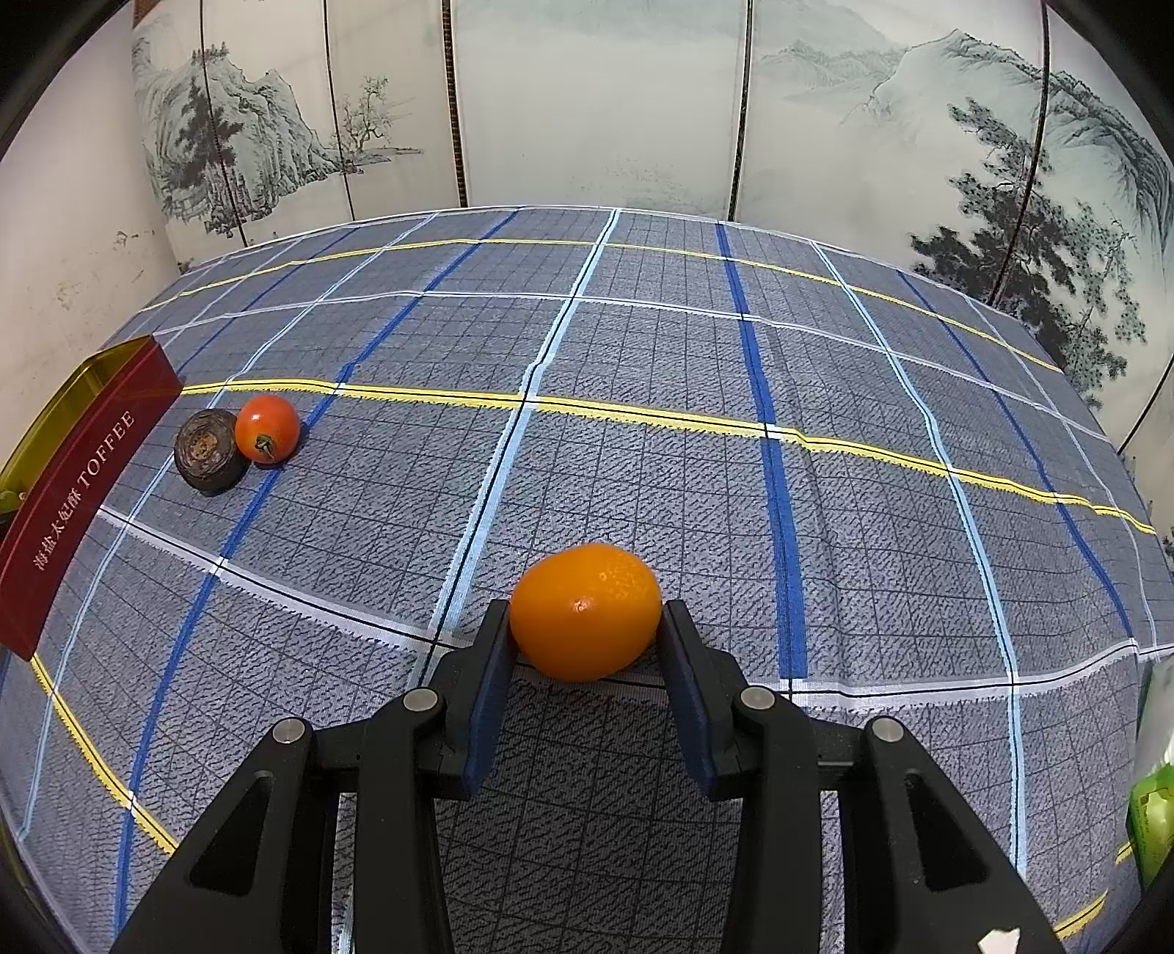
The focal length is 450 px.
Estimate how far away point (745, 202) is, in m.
0.610
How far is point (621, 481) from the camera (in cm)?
16.2
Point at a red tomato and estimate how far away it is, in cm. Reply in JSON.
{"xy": [266, 422], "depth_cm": 15.5}
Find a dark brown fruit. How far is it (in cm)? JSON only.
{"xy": [210, 461], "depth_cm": 15.1}
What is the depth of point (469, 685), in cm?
8.1
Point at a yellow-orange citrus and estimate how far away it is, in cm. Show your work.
Pixel: (585, 610)
Endpoints: (565, 550), (607, 675)
Size in pixels = √((607 - 565)² + (675 - 550)²) = 132 px
True size ≈ 3.2 cm
Distance = focal length · true size / size in pixels = 450 · 3.2 / 132 = 10.9 cm
